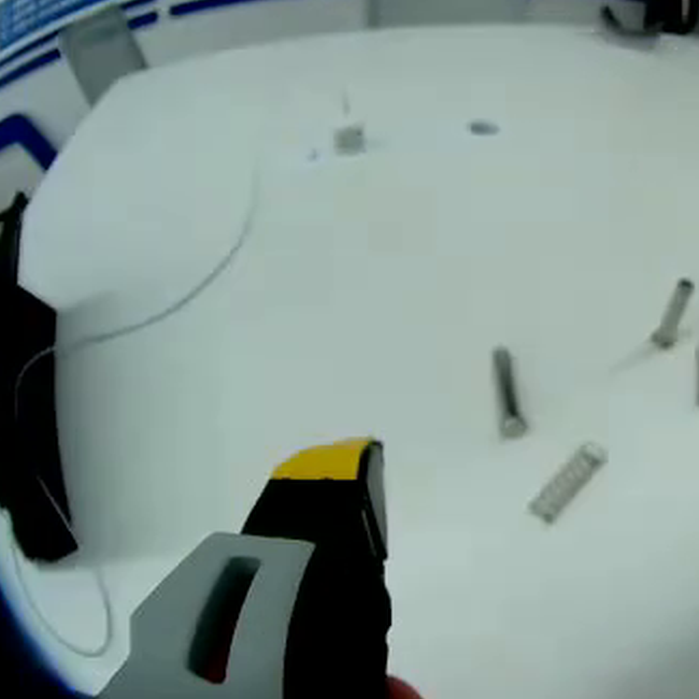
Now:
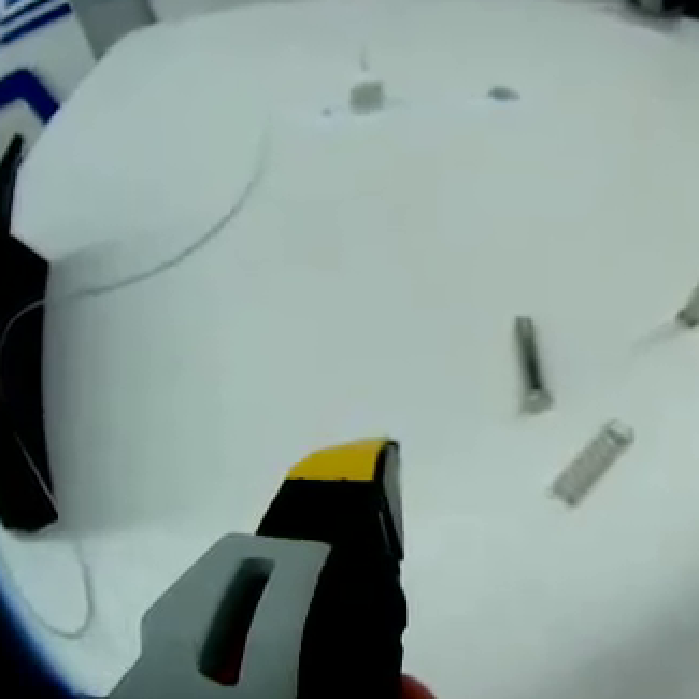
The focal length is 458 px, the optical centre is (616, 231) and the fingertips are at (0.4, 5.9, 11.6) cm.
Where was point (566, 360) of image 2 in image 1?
[543, 386]
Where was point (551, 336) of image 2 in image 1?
[528, 363]
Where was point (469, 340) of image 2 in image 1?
[451, 372]
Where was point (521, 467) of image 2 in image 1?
[502, 488]
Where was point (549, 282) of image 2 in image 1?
[526, 312]
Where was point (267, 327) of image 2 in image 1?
[264, 363]
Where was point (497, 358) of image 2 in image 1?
[479, 386]
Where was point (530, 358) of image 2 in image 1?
[507, 386]
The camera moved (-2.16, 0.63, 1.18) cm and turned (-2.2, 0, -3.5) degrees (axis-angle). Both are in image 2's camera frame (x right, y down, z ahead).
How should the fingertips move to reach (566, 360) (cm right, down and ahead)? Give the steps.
In image 1: (543, 386)
Lens distortion: too large to triangulate
Estimated depth ≈ 26.7 cm
Right of the camera ≈ -3.0 cm
Down from the camera ≈ 7.7 cm
Offset = (right, down, depth) − fingertips = (-3.0, 7.7, 26.7) − (0.4, 5.9, 11.6) = (-3.4, 1.8, 15.1) cm
Is that point where the fingertips would close? no
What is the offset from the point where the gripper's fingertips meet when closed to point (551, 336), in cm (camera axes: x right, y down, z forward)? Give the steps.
In image 1: (528, 363)
Lens distortion: too large to triangulate
Estimated depth ≈ 27.8 cm
Right of the camera = (x − centre x) × depth ÷ focal length = (551 − 616) × 27.8 ÷ 458 = -3.9 cm
Down from the camera = (y − centre y) × depth ÷ focal length = (336 − 231) × 27.8 ÷ 458 = 6.4 cm
Offset = (right, down, depth) − fingertips = (-3.9, 6.4, 27.8) − (0.4, 5.9, 11.6) = (-4.3, 0.5, 16.2) cm
Is that point where the fingertips would close? no
